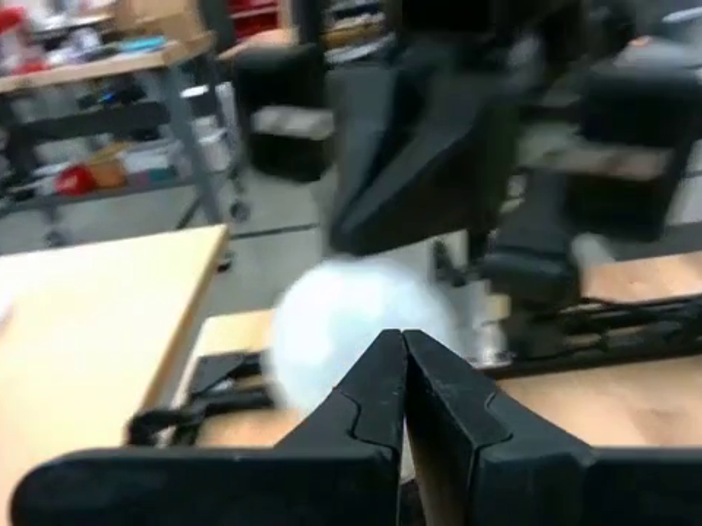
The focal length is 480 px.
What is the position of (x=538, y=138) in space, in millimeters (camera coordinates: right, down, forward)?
(70, -46, 175)

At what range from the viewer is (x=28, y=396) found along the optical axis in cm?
56.8

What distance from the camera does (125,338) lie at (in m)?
0.642

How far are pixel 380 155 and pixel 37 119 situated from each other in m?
3.045

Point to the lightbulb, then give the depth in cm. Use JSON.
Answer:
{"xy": [348, 329], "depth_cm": 12.9}

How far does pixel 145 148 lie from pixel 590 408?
2.354m

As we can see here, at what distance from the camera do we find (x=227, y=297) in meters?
2.158

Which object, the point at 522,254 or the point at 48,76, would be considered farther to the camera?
the point at 48,76

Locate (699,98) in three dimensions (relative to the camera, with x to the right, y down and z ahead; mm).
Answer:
(110, -52, 147)

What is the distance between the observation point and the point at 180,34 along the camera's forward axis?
204.5 cm

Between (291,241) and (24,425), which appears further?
(291,241)

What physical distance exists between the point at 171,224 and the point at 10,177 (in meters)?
0.908

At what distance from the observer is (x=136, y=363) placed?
591 millimetres

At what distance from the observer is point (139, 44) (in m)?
1.921

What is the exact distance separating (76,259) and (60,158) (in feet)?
7.112

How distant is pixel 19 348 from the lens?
0.655 metres

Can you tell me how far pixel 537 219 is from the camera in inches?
16.37

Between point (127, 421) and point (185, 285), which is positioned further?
point (185, 285)
